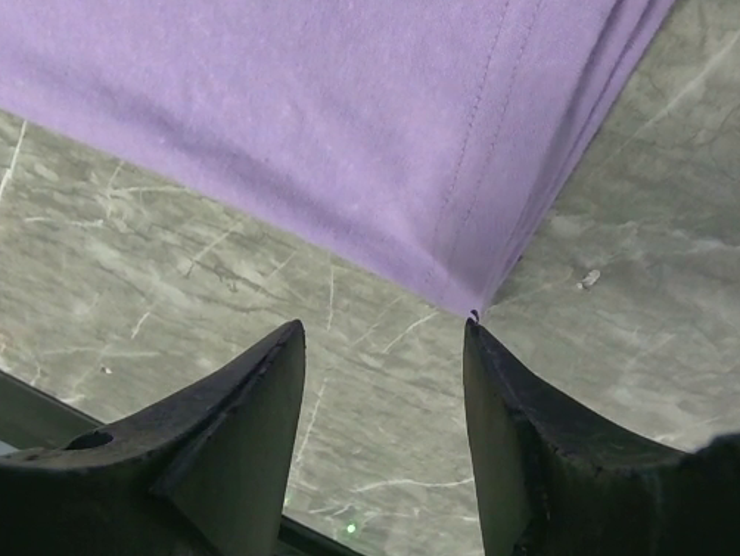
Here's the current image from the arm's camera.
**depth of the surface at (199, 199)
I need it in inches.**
Depth: 8.0 in.

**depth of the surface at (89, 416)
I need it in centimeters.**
37.6 cm.

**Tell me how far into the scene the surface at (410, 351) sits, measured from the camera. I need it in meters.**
About 0.216 m from the camera.

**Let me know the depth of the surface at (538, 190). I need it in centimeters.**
Somewhere near 15.0 cm.

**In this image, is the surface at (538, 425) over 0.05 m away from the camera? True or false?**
true

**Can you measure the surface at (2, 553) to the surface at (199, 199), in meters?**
The distance is about 0.167 m.

